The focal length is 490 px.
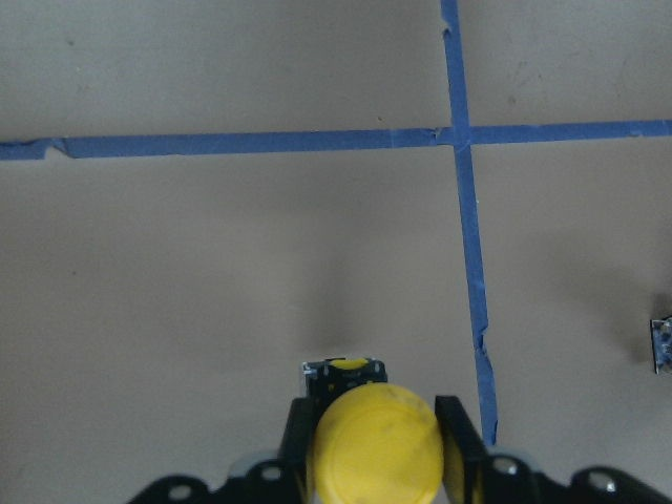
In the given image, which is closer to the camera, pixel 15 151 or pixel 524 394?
pixel 15 151

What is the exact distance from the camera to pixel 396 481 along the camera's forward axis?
0.431ft

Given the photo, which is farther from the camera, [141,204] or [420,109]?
[420,109]

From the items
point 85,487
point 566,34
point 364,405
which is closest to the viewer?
point 364,405

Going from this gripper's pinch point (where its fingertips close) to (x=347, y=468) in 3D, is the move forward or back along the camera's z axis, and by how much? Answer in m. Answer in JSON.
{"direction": "back", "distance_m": 0.029}

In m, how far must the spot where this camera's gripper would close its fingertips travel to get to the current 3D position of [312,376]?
0.03

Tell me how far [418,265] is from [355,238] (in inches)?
1.45

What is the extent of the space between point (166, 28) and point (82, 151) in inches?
2.82

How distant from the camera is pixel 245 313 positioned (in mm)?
238

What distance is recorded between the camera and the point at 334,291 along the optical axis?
24.8cm

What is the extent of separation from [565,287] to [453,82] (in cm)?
13.1

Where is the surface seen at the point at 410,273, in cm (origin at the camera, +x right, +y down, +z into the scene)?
(3.8, 1.1, 25.7)

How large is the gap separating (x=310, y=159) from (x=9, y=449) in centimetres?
19.0

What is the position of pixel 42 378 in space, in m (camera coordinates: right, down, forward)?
(-0.132, 0.056, 0.217)

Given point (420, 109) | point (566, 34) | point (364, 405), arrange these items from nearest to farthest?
point (364, 405) < point (420, 109) < point (566, 34)

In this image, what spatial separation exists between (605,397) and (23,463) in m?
0.30

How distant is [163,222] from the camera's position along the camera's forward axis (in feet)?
0.76

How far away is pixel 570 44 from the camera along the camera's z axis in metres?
0.28

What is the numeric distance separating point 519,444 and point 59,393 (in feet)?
0.76

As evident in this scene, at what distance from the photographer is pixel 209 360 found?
0.23 m

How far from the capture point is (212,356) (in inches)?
9.19

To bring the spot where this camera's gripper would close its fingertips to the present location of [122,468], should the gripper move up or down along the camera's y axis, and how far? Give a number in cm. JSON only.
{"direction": "down", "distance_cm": 4.1}

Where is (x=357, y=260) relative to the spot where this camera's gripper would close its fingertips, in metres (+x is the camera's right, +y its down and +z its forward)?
(-0.002, -0.053, 0.091)

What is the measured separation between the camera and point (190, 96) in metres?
0.24

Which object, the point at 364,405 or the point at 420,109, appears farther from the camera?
the point at 420,109

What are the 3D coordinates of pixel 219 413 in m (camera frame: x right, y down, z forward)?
(-0.056, 0.077, 0.233)

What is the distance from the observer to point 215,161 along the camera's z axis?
0.24 metres
